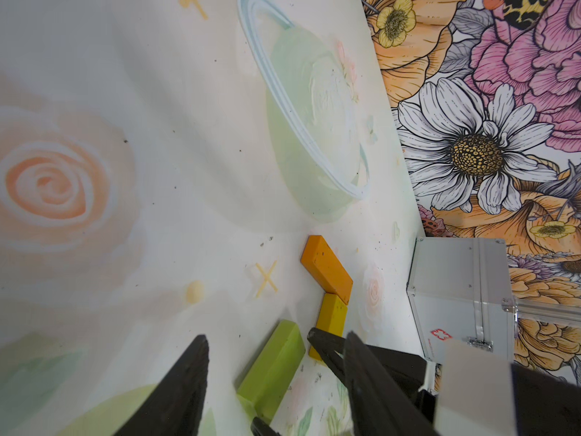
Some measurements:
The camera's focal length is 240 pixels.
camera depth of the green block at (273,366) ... 7 inches.
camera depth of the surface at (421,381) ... 7 inches.
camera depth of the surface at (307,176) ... 10 inches.
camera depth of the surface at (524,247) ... 25 inches.
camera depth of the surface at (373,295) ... 15 inches.
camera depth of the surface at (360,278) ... 13 inches.
